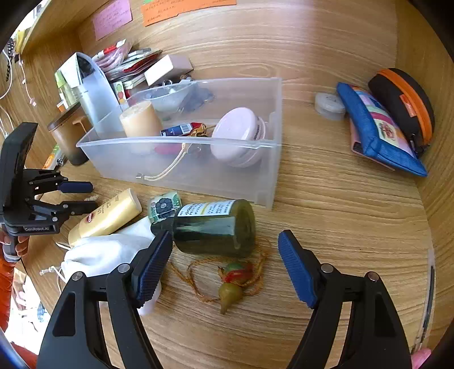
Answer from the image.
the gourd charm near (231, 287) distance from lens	10.8cm
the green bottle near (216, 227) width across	3.5cm
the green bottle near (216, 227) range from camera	10.8cm
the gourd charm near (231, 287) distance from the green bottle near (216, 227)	4.5cm
